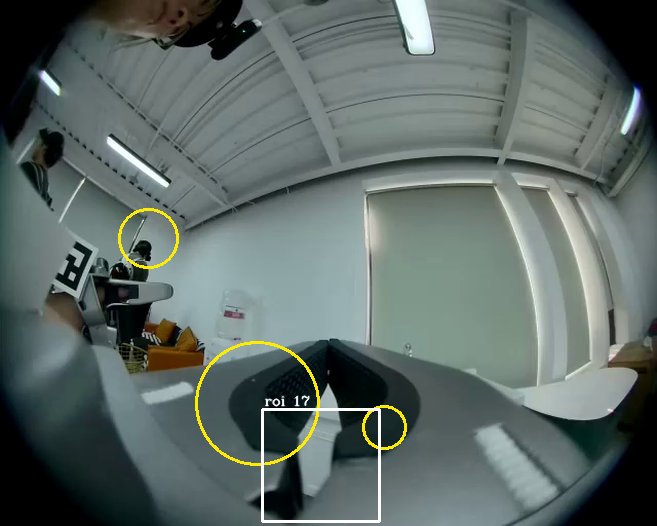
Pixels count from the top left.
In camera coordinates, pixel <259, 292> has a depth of 5 ft.
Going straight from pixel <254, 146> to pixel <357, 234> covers 5 ft.
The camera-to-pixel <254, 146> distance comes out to 5 ft.
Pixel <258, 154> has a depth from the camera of 5 ft.
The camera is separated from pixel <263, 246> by 6 ft.
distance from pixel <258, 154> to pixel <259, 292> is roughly 5 ft
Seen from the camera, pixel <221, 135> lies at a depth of 4 ft.
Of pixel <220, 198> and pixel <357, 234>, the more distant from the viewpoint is pixel <220, 198>.
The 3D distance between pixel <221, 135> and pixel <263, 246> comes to 5 ft.
